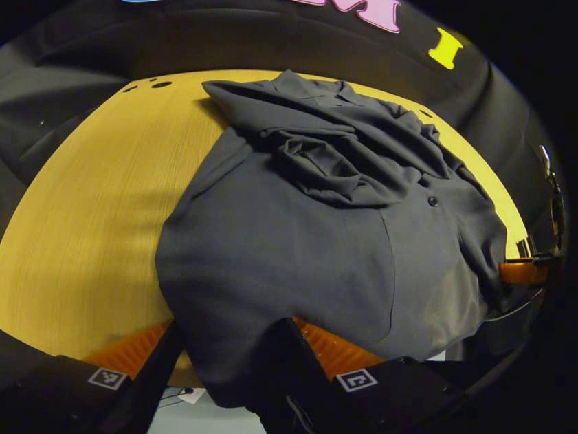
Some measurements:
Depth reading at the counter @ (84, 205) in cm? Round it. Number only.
16
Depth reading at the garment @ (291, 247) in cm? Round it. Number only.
17
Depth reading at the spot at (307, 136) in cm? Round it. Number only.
25
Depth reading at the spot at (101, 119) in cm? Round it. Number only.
28
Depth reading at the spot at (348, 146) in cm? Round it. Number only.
26
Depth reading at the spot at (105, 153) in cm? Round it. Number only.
21
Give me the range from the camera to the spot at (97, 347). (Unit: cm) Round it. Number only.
9
